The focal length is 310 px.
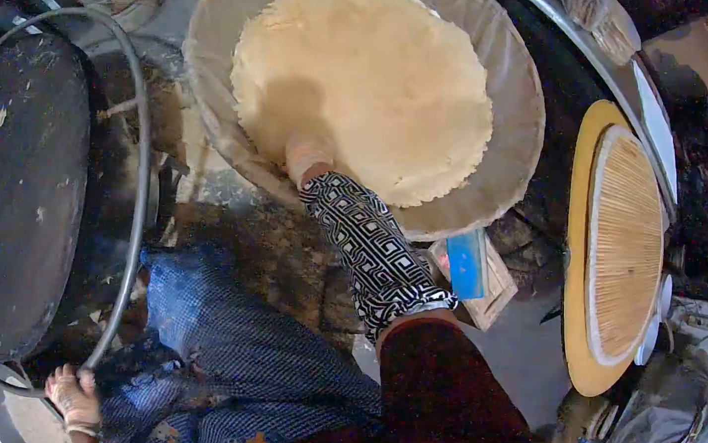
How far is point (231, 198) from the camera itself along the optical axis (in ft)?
2.74

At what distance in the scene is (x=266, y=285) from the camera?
0.81m

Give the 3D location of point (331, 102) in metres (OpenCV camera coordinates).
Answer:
(-0.040, -0.244, 0.597)

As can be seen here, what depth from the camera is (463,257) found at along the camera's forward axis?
60.4 cm

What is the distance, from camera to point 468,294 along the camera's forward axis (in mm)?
604

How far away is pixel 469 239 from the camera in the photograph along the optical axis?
0.61m

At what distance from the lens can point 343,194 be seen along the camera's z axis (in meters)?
0.40

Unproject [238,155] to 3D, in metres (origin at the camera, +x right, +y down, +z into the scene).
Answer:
(-0.171, -0.102, 0.430)

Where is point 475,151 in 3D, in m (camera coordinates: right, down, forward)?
(0.284, -0.161, 0.653)

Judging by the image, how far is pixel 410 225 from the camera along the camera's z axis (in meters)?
0.58

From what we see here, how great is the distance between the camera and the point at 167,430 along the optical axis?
1.093 feet

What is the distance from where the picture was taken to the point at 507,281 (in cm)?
65.4
